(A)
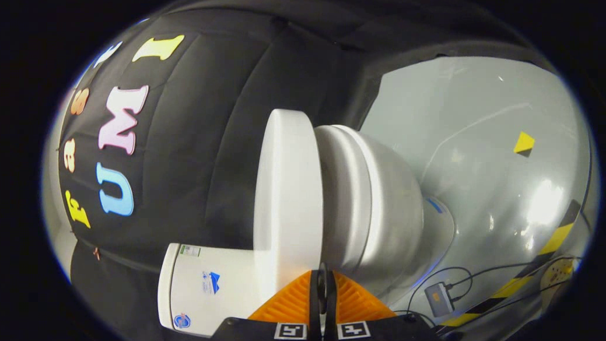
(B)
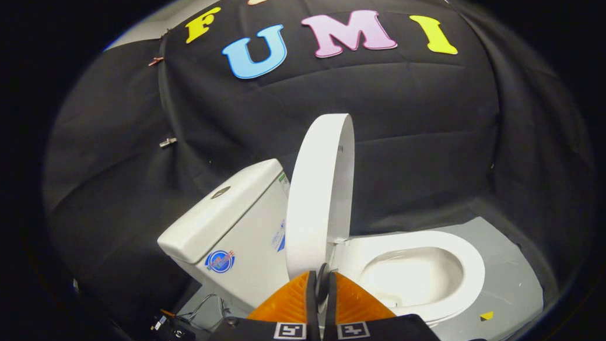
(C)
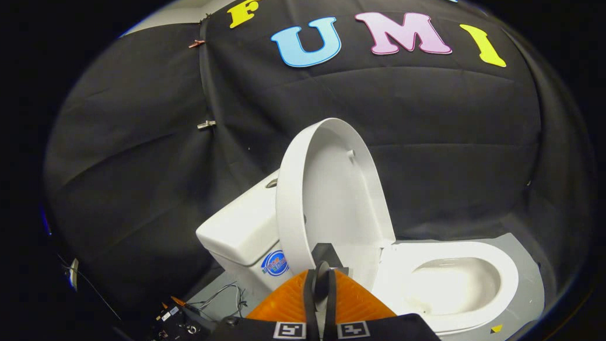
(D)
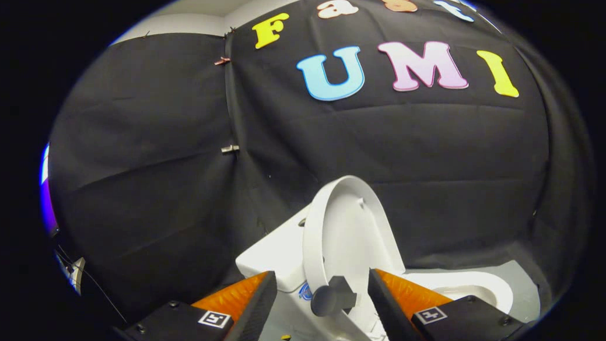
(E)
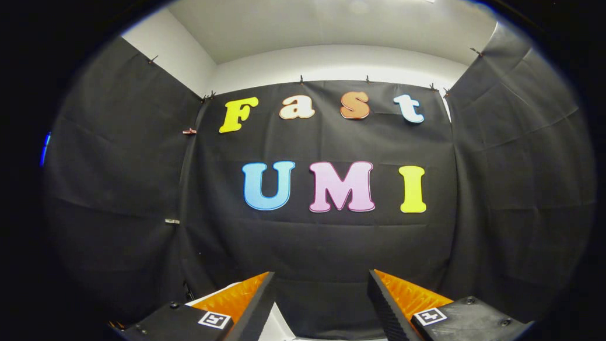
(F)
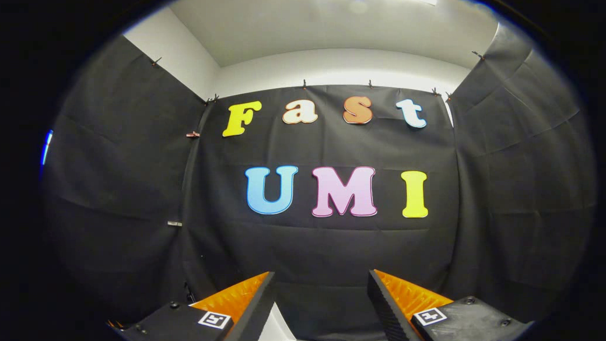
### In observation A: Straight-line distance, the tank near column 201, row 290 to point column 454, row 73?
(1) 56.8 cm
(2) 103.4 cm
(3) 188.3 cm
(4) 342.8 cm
(2) 103.4 cm

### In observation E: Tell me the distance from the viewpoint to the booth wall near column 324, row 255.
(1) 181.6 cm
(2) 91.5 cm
(2) 91.5 cm

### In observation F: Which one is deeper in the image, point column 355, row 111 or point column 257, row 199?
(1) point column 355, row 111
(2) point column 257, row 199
(1) point column 355, row 111

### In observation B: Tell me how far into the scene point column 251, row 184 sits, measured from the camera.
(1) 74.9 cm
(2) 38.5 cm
(2) 38.5 cm

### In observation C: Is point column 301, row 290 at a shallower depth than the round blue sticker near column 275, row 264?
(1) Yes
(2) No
(1) Yes

